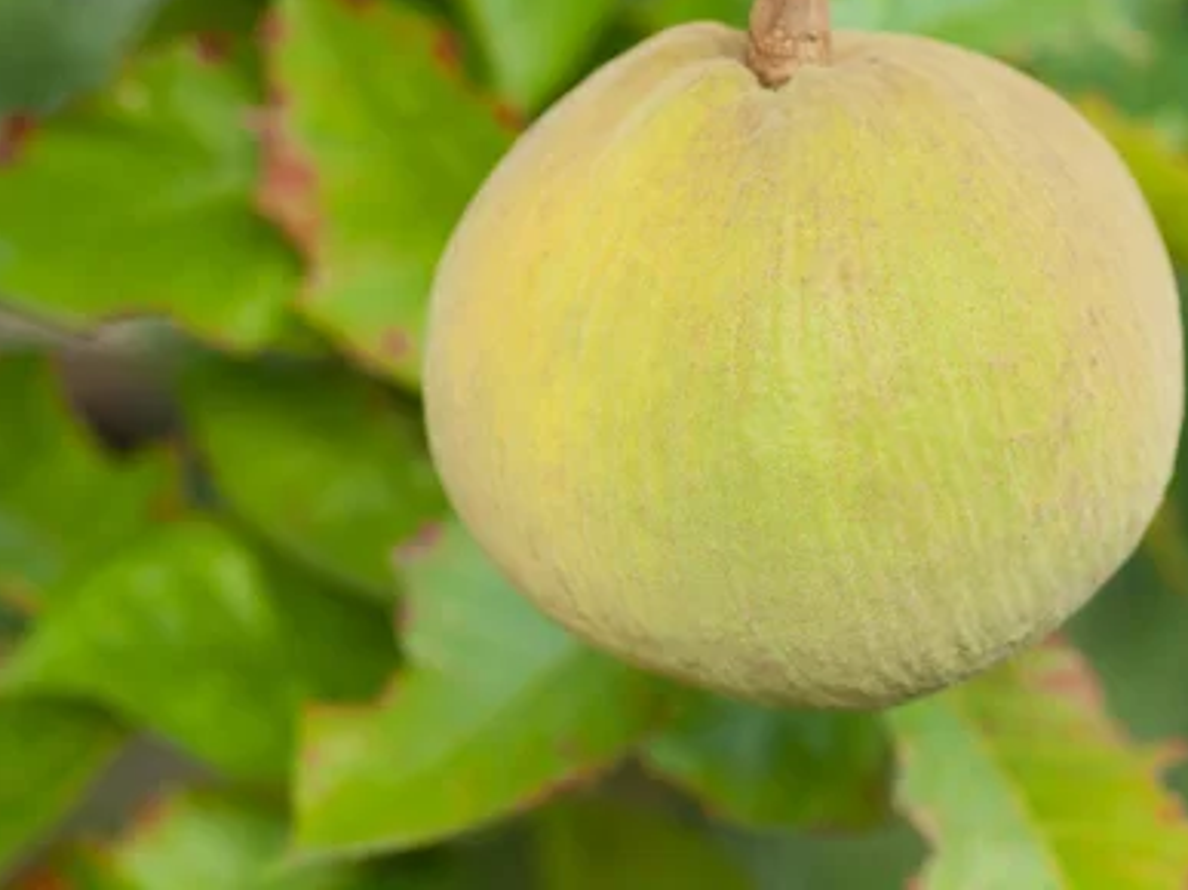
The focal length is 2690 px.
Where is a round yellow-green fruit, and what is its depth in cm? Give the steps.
Position in the image: (805, 369)
Edge pixels: (425, 363), (1180, 369)
Size in the image = sqrt((1180 - 425)**2 + (369 - 363)**2) = 755 px
Physical size ~ 7.6 cm
Distance from the camera = focal length * physical size / size in the image = 2690 * 7.6 / 755 = 27.1 cm
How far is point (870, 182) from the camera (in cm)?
27.1
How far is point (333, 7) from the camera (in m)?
0.387
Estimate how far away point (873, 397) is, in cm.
26.7
